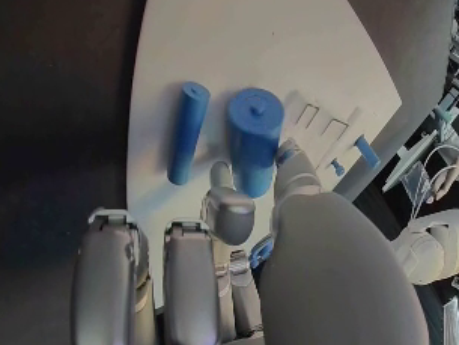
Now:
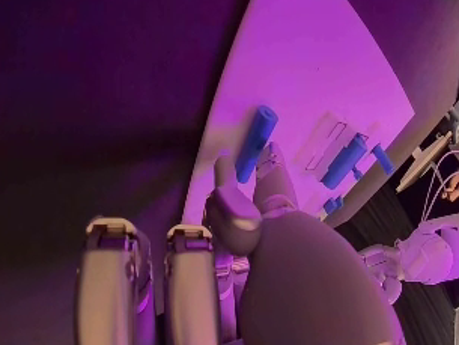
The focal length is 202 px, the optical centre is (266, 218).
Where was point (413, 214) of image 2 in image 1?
[399, 214]
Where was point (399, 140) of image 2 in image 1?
[386, 133]
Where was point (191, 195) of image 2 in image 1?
[131, 194]
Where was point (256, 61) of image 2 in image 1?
[186, 19]
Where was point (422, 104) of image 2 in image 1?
[408, 95]
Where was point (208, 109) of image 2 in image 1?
[132, 87]
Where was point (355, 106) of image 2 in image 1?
[332, 87]
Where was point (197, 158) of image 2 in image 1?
[128, 151]
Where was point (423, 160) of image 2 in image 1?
[409, 159]
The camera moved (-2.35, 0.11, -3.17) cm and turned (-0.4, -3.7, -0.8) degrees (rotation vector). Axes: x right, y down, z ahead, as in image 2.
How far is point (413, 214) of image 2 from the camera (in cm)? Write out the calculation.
In image 1: (399, 214)
Lens distortion: too large to triangulate
Depth: about 210.8 cm
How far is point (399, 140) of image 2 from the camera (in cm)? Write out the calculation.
In image 1: (386, 133)
Lens distortion: too large to triangulate
Depth: about 39.1 cm
